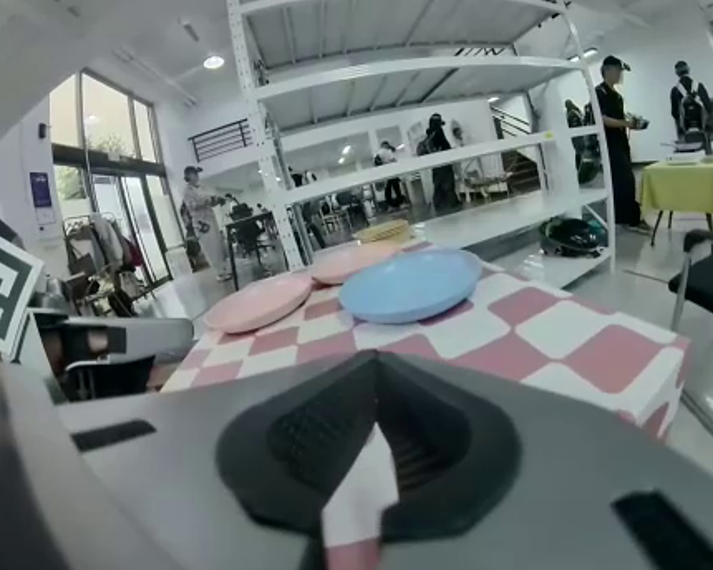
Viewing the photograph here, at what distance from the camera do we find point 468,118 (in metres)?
3.504

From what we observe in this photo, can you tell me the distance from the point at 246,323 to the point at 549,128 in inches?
91.13

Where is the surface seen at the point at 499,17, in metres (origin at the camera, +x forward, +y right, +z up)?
(0.838, 0.871, 1.608)

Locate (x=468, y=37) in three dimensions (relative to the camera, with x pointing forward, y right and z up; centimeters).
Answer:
(109.3, 75.8, 168.0)

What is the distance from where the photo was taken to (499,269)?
0.395 meters

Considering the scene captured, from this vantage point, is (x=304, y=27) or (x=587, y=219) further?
(x=587, y=219)

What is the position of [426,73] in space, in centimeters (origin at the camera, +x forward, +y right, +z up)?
(88.9, 32.4, 99.1)

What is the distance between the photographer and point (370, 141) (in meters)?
5.922

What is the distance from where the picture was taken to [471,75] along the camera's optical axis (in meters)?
0.931

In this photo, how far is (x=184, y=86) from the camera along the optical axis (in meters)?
4.282

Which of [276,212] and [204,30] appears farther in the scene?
[204,30]

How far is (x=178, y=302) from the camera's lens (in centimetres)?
299.9

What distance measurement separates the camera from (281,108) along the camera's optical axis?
3.145ft

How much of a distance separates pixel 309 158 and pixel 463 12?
5.728 m

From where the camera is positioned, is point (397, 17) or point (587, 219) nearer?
point (397, 17)

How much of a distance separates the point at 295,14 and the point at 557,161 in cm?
204.5

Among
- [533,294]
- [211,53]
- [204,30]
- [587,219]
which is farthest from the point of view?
[211,53]

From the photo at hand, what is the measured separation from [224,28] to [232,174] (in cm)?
338.5

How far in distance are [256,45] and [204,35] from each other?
4.591m

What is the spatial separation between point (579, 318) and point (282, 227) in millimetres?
912

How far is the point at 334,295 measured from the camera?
1.754 ft

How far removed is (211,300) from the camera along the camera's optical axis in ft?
8.843

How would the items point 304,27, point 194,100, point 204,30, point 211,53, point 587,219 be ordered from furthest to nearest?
1. point 194,100
2. point 211,53
3. point 204,30
4. point 587,219
5. point 304,27
